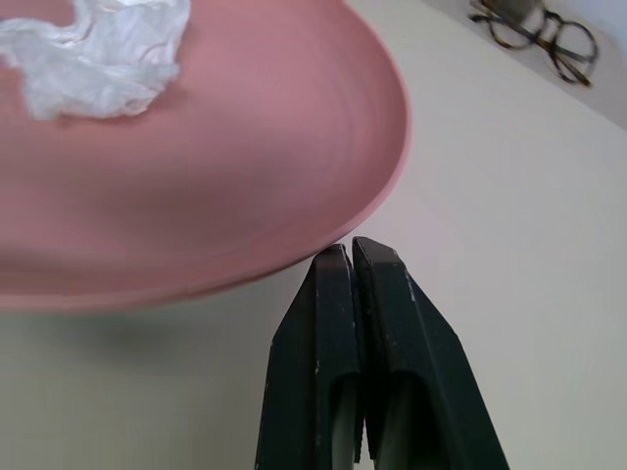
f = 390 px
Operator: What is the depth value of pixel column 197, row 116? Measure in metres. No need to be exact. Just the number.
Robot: 0.15
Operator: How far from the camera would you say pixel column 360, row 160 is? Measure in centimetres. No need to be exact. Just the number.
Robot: 14
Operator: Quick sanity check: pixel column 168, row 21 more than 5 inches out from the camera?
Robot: yes
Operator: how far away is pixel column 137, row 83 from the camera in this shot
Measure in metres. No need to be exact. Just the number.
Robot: 0.14
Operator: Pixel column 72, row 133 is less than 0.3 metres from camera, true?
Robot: yes
